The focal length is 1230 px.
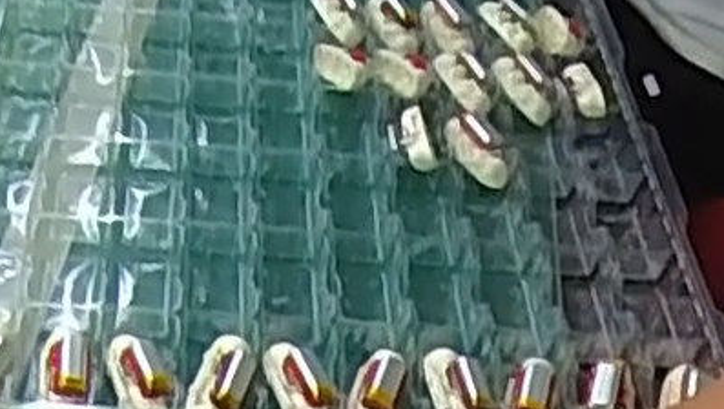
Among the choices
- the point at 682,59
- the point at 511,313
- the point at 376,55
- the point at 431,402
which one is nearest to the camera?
the point at 431,402

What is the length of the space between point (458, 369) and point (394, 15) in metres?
0.33

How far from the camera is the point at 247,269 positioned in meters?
0.70

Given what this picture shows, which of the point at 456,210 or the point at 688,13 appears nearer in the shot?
the point at 456,210

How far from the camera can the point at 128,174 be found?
78.1 centimetres

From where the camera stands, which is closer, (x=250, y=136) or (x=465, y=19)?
(x=250, y=136)

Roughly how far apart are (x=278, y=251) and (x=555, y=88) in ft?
0.81

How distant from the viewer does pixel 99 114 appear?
0.80 m

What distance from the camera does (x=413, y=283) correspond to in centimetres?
73.9

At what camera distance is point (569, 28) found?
0.90 meters

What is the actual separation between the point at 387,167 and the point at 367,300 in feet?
0.30

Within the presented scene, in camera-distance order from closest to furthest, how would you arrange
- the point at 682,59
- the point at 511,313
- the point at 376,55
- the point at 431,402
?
the point at 431,402, the point at 511,313, the point at 376,55, the point at 682,59

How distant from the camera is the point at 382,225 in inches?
29.95

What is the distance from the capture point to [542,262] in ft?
2.46

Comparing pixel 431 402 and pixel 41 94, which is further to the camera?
pixel 41 94

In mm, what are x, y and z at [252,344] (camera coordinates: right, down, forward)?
(-59, 75, 664)

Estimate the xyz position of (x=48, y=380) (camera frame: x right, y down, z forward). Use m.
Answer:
(-0.163, 0.092, 0.629)

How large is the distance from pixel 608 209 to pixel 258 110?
9.32 inches

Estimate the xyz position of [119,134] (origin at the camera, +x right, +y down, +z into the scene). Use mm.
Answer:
(-153, -44, 770)

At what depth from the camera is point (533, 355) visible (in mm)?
702

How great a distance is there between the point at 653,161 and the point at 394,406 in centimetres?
27.4

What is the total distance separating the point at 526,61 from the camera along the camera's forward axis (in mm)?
861

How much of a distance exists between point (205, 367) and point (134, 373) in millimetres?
37
